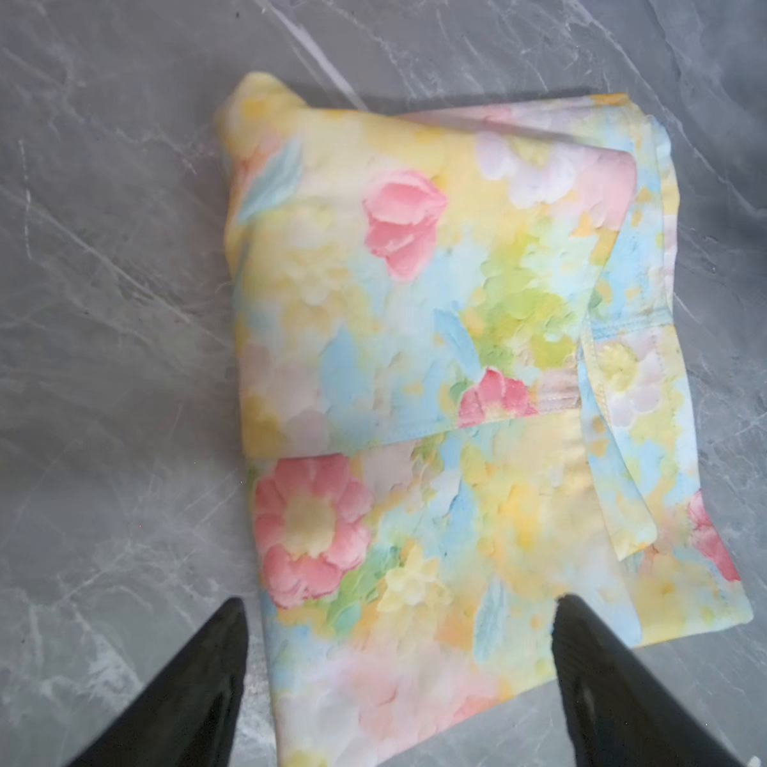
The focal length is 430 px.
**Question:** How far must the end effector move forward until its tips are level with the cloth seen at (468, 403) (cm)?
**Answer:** 8.6

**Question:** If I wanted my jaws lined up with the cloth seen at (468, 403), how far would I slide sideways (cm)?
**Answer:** right: 2.4

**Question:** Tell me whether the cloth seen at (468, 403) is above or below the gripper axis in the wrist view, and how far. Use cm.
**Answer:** up: 0.2

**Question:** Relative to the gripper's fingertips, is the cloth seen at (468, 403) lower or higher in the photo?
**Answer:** higher

